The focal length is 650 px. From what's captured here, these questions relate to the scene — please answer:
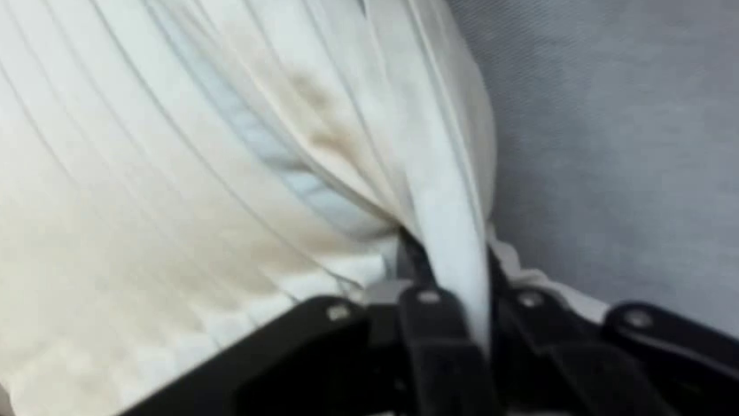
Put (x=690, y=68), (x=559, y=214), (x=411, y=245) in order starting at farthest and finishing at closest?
(x=559, y=214) → (x=690, y=68) → (x=411, y=245)

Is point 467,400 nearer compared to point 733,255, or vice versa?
point 467,400

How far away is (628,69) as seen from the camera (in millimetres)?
251

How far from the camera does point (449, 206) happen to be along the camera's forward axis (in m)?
0.143

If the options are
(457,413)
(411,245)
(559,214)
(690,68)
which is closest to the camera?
(457,413)

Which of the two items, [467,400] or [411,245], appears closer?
[467,400]

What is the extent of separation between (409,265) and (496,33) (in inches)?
5.83

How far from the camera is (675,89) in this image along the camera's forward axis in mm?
247

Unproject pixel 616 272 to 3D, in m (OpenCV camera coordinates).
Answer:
(0.100, 0.027, 0.276)

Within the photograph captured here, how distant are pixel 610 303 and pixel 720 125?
0.082 metres

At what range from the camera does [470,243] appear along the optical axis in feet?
0.460

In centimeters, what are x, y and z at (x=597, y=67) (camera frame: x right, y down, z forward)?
(8.6, -5.3, 25.5)

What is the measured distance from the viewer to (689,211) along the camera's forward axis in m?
0.258

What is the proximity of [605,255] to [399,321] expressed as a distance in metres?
0.178

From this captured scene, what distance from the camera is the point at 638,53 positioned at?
24.8cm

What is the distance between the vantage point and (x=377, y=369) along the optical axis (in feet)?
0.402

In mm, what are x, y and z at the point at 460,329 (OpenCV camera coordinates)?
(16, 22, 120)

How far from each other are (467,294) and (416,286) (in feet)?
0.040

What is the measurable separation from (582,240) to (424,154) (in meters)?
0.154

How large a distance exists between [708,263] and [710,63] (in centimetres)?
7.5

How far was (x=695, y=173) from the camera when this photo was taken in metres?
0.253

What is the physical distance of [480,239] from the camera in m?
0.141
